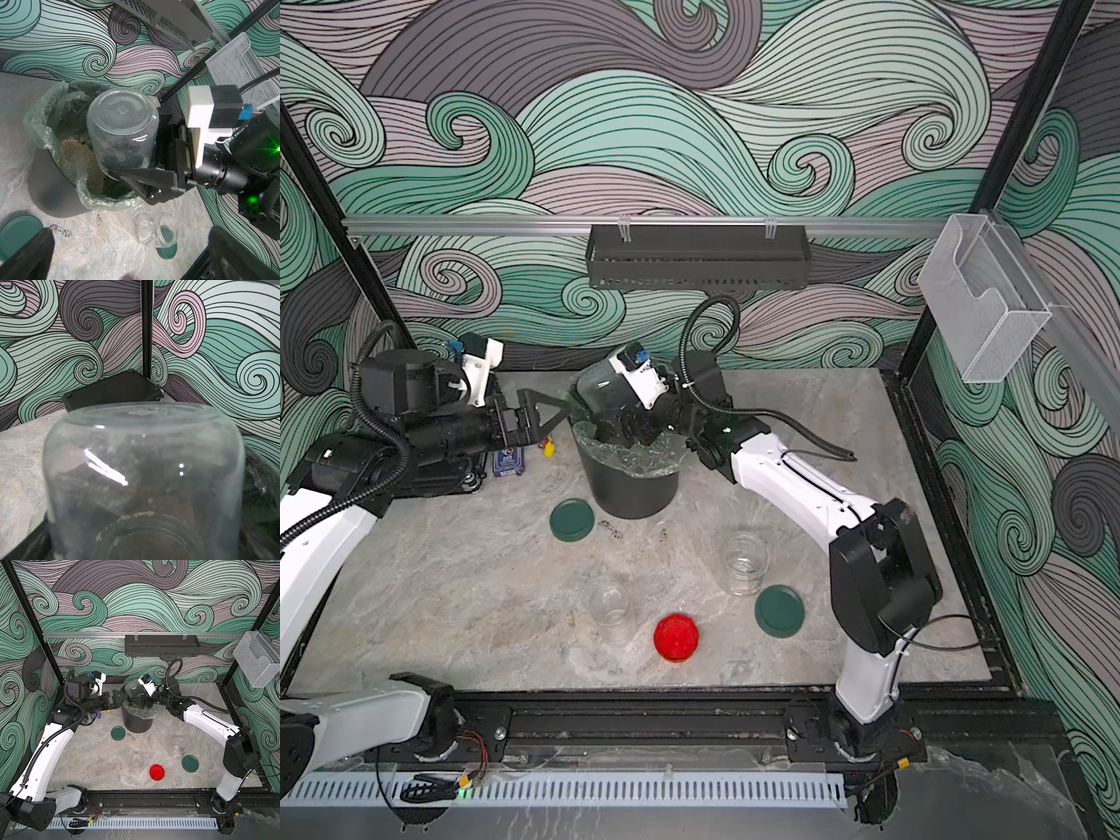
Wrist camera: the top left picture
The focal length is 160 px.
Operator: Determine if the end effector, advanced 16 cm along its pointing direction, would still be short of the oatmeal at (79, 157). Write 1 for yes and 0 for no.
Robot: 1
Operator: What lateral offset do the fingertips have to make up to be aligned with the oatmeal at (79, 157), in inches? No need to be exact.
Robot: Left: 5 in.
